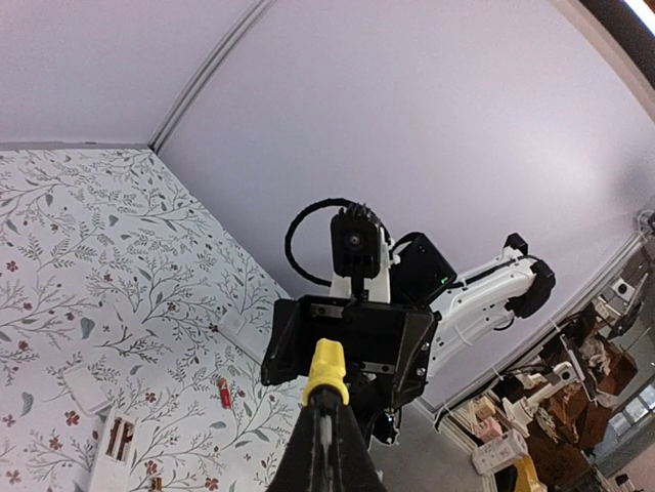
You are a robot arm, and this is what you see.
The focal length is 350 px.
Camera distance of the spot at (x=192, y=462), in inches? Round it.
Approximately 13 in.
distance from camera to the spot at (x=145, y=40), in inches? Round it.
21 in or so.
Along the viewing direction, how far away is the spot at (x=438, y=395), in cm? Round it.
80 cm from the camera.
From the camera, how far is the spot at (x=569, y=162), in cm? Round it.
Estimated at 62 cm.
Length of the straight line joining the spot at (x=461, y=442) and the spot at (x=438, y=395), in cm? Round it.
About 17 cm, straight-line.
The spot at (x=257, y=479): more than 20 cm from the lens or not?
yes
